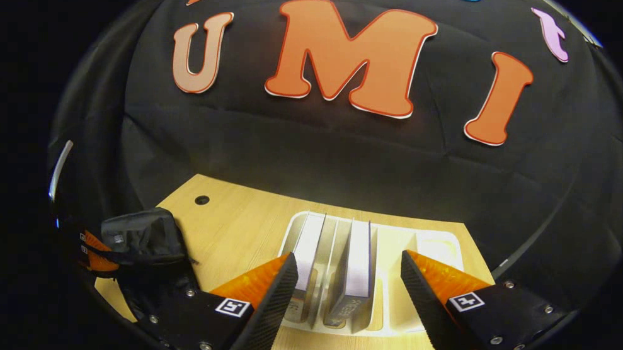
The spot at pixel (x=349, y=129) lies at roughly 19.5 inches from the camera.
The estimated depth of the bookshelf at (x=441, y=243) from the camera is 12.9 inches.
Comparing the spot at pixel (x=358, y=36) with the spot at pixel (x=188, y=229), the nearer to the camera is the spot at pixel (x=358, y=36).
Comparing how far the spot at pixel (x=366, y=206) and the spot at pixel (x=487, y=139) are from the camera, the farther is the spot at pixel (x=366, y=206).
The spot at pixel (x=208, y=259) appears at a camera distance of 17.2 inches.
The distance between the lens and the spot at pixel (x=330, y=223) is 15.2 inches.
